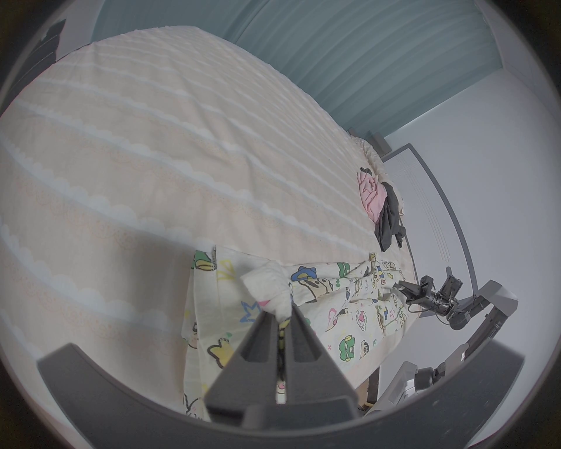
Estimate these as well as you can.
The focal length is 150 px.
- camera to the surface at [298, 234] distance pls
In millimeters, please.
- About 232 mm.
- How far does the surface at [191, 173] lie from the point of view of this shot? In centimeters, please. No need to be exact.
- Looks like 16 cm.
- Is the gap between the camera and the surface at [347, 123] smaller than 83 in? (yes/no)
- yes
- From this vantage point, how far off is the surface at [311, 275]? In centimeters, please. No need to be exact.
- Close to 20 cm.
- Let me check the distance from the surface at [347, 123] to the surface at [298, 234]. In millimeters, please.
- Estimated: 1673 mm.
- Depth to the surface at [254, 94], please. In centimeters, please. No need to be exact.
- Maybe 35 cm.
